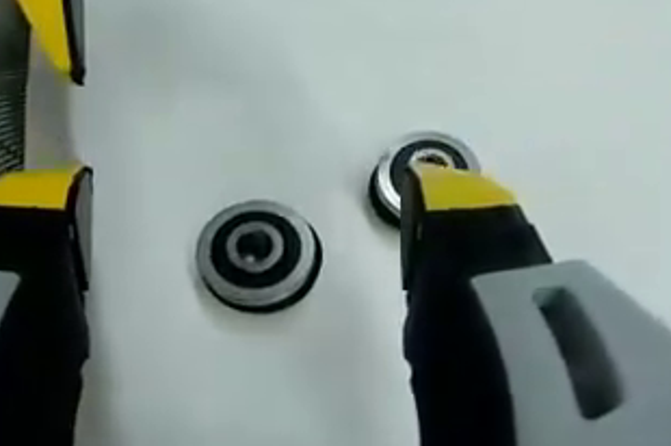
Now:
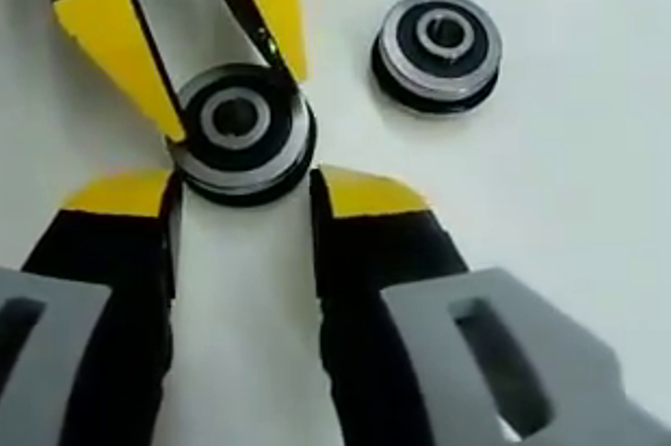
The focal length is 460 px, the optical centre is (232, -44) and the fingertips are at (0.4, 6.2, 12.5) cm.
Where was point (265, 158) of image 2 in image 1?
[279, 277]
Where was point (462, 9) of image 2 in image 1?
[448, 147]
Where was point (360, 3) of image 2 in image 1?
[360, 143]
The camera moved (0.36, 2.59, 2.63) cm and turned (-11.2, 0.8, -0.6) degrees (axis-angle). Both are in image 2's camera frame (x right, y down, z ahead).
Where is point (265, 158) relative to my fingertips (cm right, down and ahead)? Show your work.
In image 1: (279, 277)
Lens distortion: too large to triangulate
Depth by eye ≈ 11.6 cm
Right of the camera ≈ 0.9 cm
Down from the camera ≈ 5.5 cm
Offset = (right, down, depth) - fingertips = (0.9, 5.5, 11.6) - (0.4, 6.2, 12.5) = (0.5, -0.7, -0.9) cm
Is that point where the fingertips would close? yes
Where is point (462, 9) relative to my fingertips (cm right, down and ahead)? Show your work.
In image 1: (448, 147)
Lens distortion: too large to triangulate
Depth by eye ≈ 14.1 cm
Right of the camera ≈ 7.8 cm
Down from the camera ≈ 1.8 cm
Offset = (right, down, depth) - fingertips = (7.8, 1.8, 14.1) - (0.4, 6.2, 12.5) = (7.4, -4.4, 1.6) cm
Is that point where the fingertips would close? no
